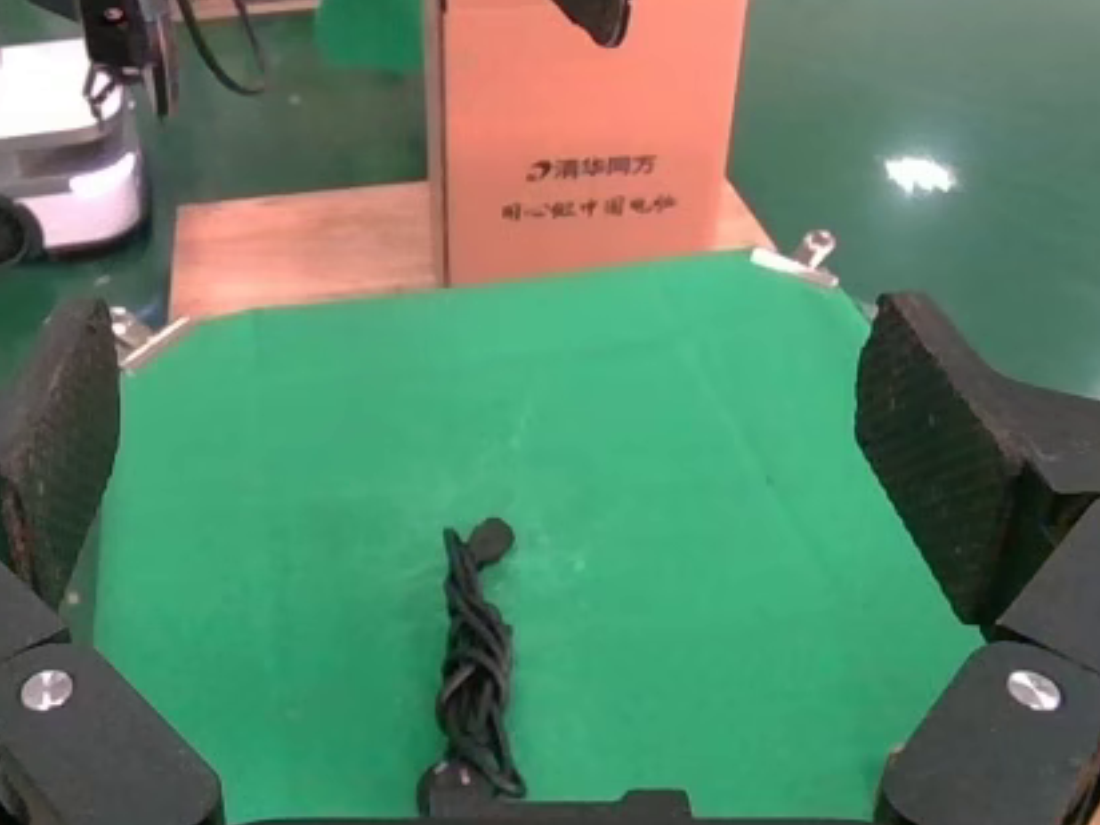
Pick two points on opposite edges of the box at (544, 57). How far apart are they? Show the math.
Physical span ≈ 42.0 cm
Opposite edges: (428, 57), (738, 57)
Span in pixels = 738 - 428 = 310 px
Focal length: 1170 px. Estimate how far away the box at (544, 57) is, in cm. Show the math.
Depth = focal length · physical span / span in pixels = 1170 · 42.0 / 310 = 158.5 cm
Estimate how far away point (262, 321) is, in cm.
96.7
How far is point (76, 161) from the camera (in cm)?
231.2
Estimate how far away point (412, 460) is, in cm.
81.8
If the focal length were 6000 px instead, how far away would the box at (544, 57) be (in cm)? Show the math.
Depth = focal length · physical span / span in pixels = 6000 · 42.0 / 310 = 812.9 cm
